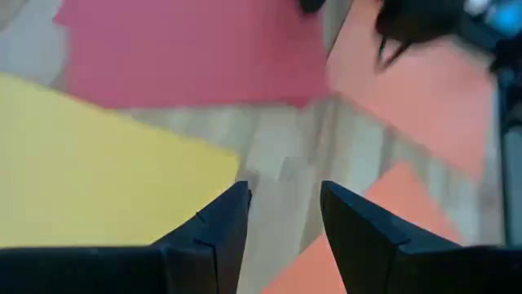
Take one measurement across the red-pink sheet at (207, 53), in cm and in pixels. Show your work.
Real span ≈ 33.5 cm
Opposite edges: (70, 53), (325, 53)
Apparent span = 325 - 70 = 255 px
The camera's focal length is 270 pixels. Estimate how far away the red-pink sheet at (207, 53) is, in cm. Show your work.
Distance from the camera = focal length · real span / apparent span = 270 · 33.5 / 255 = 35.5 cm
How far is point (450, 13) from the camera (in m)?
0.22
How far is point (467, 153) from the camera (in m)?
0.43
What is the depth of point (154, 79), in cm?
31.7
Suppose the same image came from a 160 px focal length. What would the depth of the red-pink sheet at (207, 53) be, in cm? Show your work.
Distance from the camera = focal length · real span / apparent span = 160 · 33.5 / 255 = 21.0 cm
